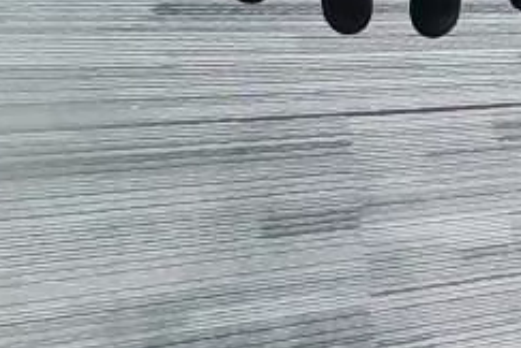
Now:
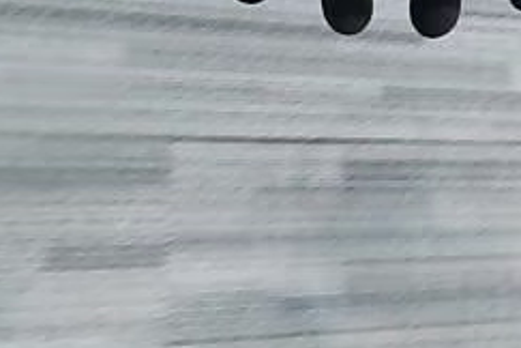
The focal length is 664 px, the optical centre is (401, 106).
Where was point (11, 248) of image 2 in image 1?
[231, 220]
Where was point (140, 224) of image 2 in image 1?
[334, 191]
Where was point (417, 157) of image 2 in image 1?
out of view
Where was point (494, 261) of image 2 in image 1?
out of view
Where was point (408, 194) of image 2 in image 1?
out of view
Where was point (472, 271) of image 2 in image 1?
out of view
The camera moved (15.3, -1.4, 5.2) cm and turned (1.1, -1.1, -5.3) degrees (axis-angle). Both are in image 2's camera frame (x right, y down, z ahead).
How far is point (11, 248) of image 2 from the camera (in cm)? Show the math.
Same point in image 1: (231, 220)
Lens distortion: small
Corrected for the turn = (231, 220) rotated by (-1.1, 1.1, 5.3) degrees = (234, 217)
Parallax in x = 234 - 11 = 223 px
Pixels from centre = 234 - 401 = -167 px
Depth = (focal length · move right - pixels from centre · move ahead) / parallax = (664 · 15.3 - (-167) · 5.2) / 223 = (10159.2 - (-868.4)) / 223 = 11027.6 / 223 = 49.5 cm
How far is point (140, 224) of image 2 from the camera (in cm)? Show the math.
Same point in image 1: (334, 191)
Lens distortion: small
Corrected for the turn = (334, 191) rotated by (-1.1, 1.1, 5.3) degrees = (339, 198)
Parallax in x = 339 - 140 = 199 px
Pixels from centre = 339 - 401 = -62 px
Depth = (focal length · move right - pixels from centre · move ahead) / parallax = (664 · 15.3 - (-62) · 5.2) / 199 = (10159.2 - (-322.4)) / 199 = 10481.6 / 199 = 52.7 cm
